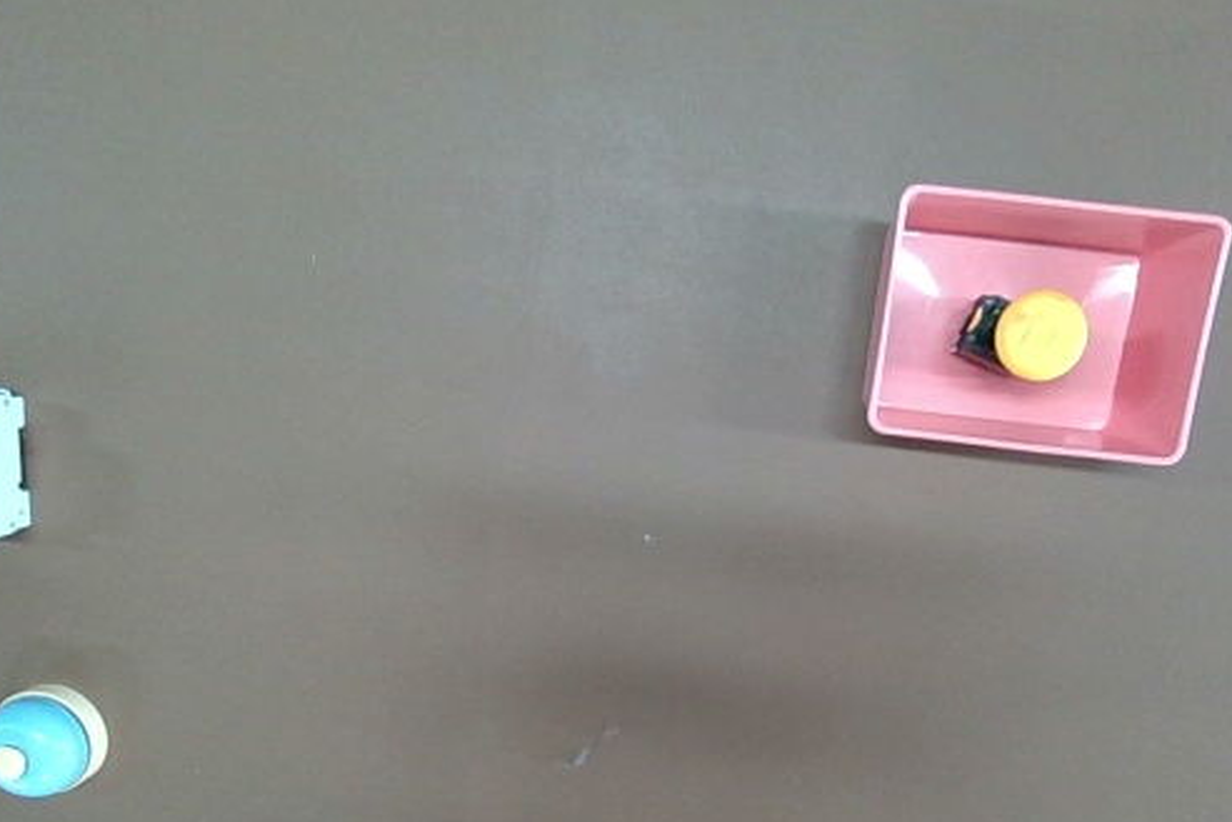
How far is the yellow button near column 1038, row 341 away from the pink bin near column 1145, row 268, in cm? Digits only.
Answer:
11.2
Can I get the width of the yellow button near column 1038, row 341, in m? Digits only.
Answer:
0.039
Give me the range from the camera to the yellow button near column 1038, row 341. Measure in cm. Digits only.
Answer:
41.6
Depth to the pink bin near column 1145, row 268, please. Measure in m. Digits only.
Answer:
0.477
